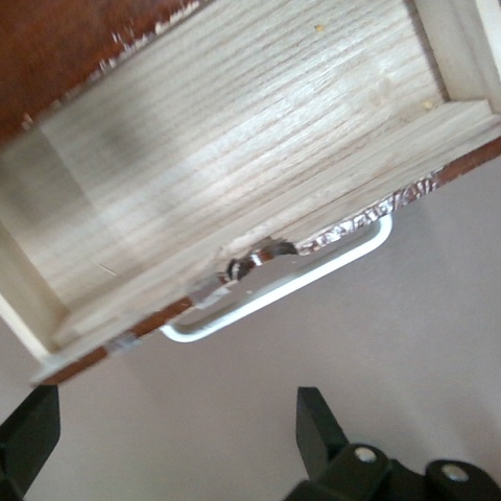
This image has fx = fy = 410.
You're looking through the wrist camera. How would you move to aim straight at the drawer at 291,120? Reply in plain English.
Needs 67 mm to the right and 141 mm up to point at the drawer at 291,120.
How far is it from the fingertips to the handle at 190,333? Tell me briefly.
113 mm away.
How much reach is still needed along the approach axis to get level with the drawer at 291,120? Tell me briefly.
Still 111 mm.
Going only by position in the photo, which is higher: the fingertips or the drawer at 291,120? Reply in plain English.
In the photo, the drawer at 291,120 appears higher than the fingertips.
